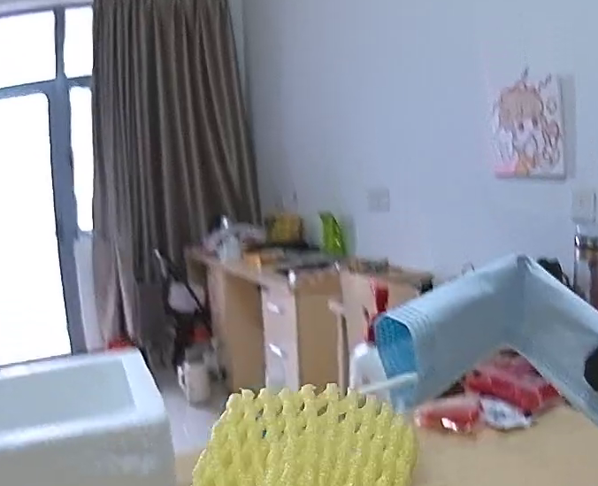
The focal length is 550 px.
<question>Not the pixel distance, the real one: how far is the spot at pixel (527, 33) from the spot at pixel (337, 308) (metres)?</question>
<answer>0.998 metres.</answer>
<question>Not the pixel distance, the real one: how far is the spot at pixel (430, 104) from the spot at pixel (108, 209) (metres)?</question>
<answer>2.296 metres.</answer>
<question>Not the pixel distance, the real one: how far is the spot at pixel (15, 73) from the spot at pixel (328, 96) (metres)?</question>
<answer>2.226 metres.</answer>
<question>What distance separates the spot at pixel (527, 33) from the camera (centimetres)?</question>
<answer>143.6 centimetres.</answer>
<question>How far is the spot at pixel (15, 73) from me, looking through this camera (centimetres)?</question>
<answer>333.3 centimetres.</answer>
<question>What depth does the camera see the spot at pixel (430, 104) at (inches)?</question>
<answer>75.5 inches.</answer>
